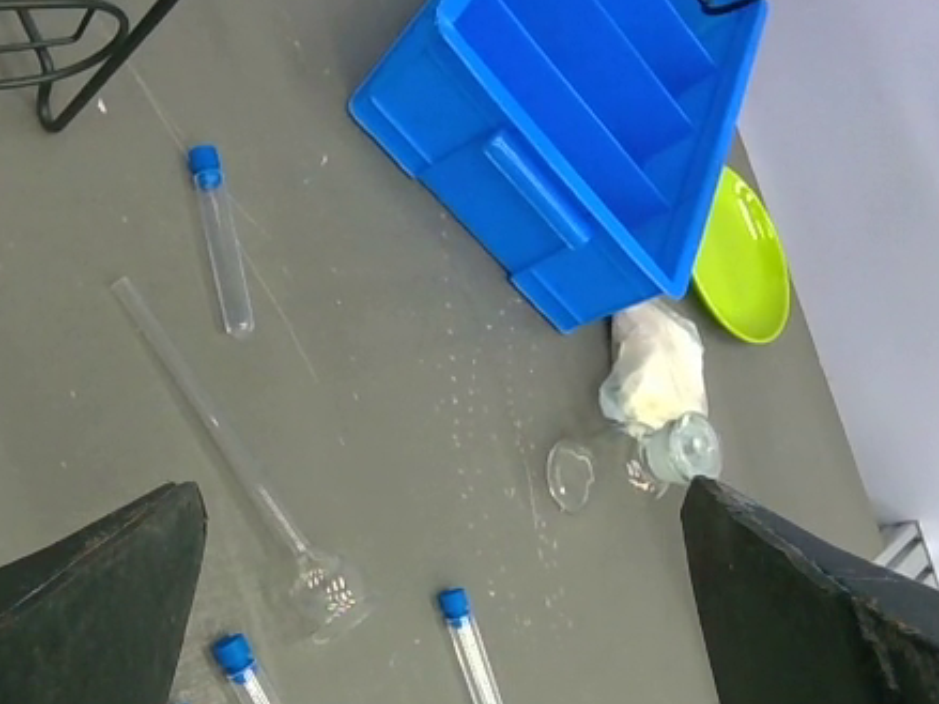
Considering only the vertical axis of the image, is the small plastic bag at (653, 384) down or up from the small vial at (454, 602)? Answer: up
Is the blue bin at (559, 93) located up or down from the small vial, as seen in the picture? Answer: up
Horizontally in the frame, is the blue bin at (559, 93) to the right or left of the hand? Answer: right
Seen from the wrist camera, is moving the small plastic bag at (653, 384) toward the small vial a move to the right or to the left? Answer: left
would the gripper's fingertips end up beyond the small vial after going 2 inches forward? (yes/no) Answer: no
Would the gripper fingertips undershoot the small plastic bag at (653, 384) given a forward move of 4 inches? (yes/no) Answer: yes
